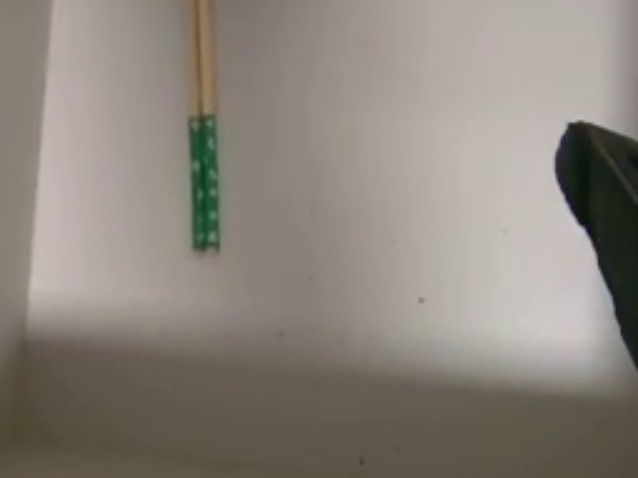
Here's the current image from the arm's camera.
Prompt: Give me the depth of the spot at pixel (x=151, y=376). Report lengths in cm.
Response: approximately 43.5 centimeters

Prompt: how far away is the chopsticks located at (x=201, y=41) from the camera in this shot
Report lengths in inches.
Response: approximately 16.8 inches

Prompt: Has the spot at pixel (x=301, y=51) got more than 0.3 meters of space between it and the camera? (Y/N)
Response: Y

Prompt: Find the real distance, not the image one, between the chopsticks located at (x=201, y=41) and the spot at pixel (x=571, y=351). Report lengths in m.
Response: approximately 0.244 meters

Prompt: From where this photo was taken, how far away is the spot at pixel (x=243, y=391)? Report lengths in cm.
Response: approximately 43.5 centimeters

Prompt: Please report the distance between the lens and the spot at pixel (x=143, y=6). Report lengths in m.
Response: approximately 0.427 meters

